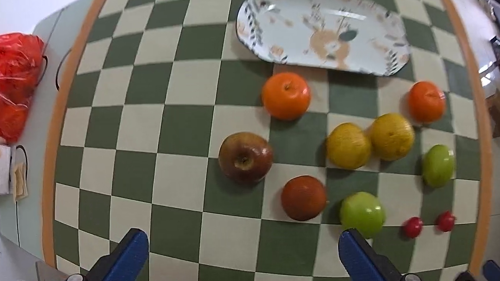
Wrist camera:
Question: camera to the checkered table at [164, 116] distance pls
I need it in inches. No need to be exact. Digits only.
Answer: 13

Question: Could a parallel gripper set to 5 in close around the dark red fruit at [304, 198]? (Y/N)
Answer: Y

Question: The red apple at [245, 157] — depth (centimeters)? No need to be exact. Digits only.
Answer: 25

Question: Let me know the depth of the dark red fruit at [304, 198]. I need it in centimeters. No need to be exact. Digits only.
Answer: 25

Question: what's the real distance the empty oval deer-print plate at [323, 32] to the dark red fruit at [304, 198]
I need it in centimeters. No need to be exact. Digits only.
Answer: 24

